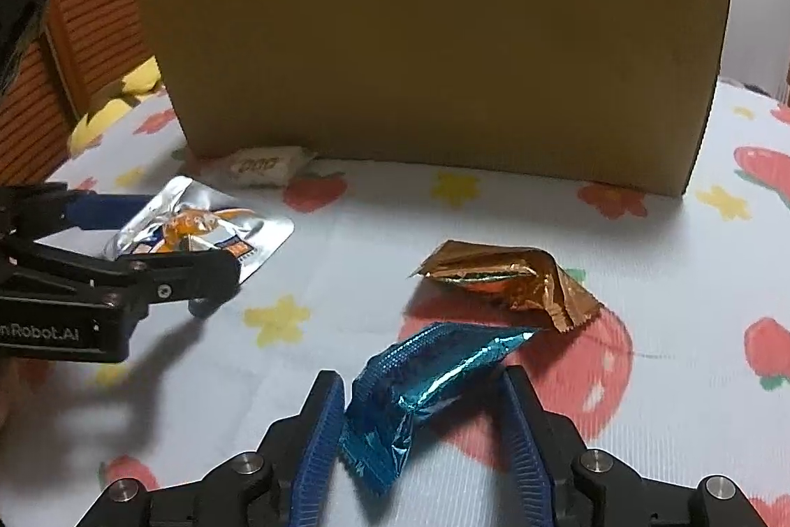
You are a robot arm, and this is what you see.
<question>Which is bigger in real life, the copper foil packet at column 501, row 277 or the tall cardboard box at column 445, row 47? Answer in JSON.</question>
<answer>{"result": "tall cardboard box"}</answer>
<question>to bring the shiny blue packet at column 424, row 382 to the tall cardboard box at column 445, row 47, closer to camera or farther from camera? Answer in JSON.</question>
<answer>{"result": "farther"}</answer>
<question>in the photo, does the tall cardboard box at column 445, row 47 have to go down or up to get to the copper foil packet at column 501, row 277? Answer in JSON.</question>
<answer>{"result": "down"}</answer>
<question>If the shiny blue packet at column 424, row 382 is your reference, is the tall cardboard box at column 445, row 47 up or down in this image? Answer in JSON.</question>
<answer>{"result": "up"}</answer>
